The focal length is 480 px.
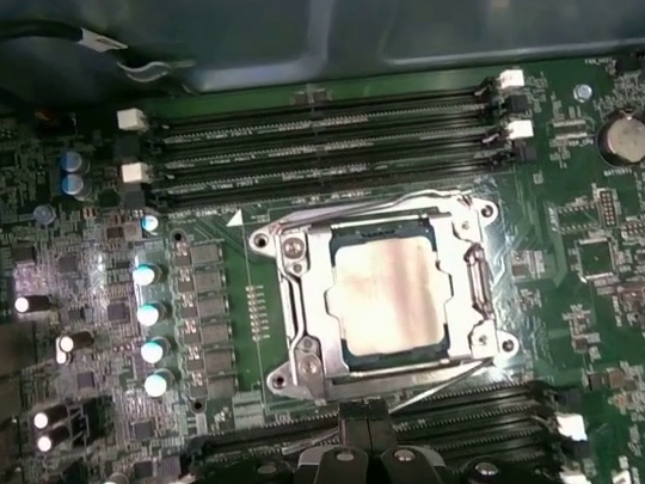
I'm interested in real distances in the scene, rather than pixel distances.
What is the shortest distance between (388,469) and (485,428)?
0.323 feet

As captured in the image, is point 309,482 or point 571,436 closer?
point 309,482

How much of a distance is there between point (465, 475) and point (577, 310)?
0.394 ft

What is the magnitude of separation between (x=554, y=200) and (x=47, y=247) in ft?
0.681

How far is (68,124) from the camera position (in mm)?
189

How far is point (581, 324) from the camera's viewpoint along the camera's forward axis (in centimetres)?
19.6

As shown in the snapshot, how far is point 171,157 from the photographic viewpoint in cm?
18.5

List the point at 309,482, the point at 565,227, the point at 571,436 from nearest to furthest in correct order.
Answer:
the point at 309,482
the point at 571,436
the point at 565,227

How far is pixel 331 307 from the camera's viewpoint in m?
0.184

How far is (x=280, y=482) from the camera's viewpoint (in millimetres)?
102

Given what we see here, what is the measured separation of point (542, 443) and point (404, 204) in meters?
0.109

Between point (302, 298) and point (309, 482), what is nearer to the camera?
point (309, 482)

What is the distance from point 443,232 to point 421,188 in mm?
21

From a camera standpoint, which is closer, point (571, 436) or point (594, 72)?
point (571, 436)

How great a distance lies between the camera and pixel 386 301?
184 mm

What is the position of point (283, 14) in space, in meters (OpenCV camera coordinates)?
(-0.012, -0.072, 0.150)

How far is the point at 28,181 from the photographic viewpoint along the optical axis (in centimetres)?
18.7

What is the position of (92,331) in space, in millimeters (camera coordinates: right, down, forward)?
(-89, 34, 184)

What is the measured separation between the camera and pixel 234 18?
14.9 cm

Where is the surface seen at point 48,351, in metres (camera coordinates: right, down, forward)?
(-0.105, 0.042, 0.183)

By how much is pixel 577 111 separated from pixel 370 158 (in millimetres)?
95

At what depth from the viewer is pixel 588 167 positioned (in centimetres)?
20.1

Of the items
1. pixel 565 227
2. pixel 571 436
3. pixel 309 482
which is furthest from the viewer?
pixel 565 227
